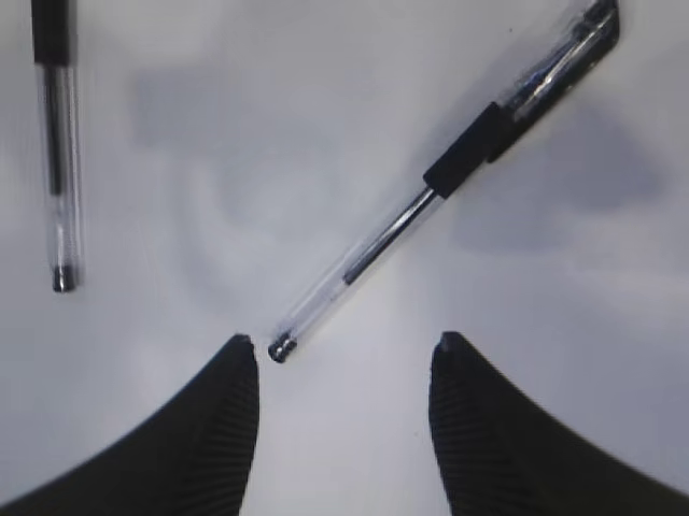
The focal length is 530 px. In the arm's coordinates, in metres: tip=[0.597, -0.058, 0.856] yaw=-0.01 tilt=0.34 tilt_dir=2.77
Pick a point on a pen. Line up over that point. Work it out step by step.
Pen: pixel (58, 112)
Where the gripper would land: (394, 262)
Error right in the picture ≈ -0.125 m
Error up in the picture ≈ 0.046 m
Picture right, in the arm's axes = (cos(yaw), sin(yaw)) = (cos(-0.01), sin(-0.01)) = (1.000, -0.010)
Picture up, in the arm's axes = (-sin(yaw), cos(yaw)) = (0.010, 1.000)
Move = error right · picture right + error up · picture up = -0.125 · (1.000, -0.010) + 0.046 · (0.010, 1.000) = (-0.125, 0.047) m
Goal = tip + move = (0.597, -0.058) + (-0.125, 0.047) = (0.472, -0.011) m
Length of the move = √((-0.125)² + 0.047²) = 0.134 m
Lined up before moving (within 0.02 m)? 0.134 ≥ 0.02, so no
